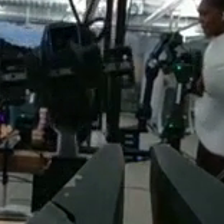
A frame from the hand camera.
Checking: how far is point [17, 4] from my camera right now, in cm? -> 558.7 cm
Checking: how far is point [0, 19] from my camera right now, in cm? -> 561.3 cm
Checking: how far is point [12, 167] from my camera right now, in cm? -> 178.0 cm
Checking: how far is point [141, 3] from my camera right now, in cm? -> 545.6 cm
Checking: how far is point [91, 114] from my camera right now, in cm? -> 66.8 cm
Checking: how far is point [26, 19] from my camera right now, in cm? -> 564.4 cm
